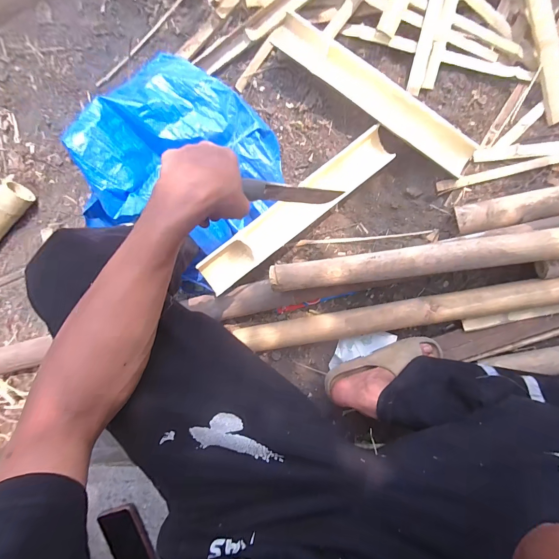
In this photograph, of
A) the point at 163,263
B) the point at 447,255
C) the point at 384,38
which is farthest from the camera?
the point at 384,38

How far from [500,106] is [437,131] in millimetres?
164

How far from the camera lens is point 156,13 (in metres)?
0.836

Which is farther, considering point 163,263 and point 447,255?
point 447,255

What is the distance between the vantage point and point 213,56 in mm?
788

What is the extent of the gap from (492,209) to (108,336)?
0.733 metres

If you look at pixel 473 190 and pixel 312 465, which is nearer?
pixel 312 465

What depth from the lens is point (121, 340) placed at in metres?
0.293

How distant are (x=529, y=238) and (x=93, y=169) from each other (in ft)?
2.754

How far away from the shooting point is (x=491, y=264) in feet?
1.901

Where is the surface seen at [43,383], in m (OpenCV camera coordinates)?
(-0.204, 0.092, 0.288)

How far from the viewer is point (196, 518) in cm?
37.2

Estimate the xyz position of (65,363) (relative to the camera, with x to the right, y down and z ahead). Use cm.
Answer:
(-18.3, 7.4, 28.5)

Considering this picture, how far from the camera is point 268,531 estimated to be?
1.161 ft

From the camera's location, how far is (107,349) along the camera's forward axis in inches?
11.45

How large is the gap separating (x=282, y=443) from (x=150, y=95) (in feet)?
2.371

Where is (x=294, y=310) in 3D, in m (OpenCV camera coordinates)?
(0.042, 0.080, 0.773)

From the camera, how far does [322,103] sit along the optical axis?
761 mm

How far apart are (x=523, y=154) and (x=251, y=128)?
602 millimetres

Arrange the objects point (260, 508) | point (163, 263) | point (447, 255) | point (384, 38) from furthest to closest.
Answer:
point (384, 38)
point (447, 255)
point (260, 508)
point (163, 263)

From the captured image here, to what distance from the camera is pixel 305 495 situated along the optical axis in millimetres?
355

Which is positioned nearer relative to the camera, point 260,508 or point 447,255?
point 260,508

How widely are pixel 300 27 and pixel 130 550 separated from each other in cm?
109.7
